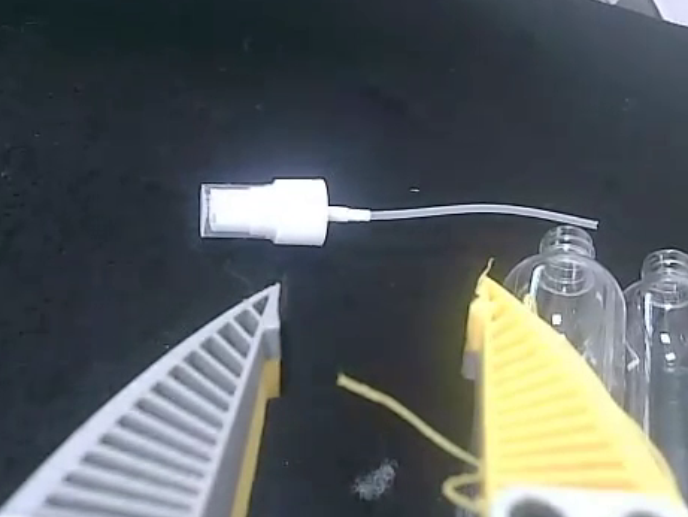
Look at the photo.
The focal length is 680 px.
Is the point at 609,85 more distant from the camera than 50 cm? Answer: No.
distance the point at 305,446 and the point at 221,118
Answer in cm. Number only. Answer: 13.3
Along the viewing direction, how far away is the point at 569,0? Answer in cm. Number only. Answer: 40.4
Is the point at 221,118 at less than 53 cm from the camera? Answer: Yes.
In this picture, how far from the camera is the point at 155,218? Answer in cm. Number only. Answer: 23.0
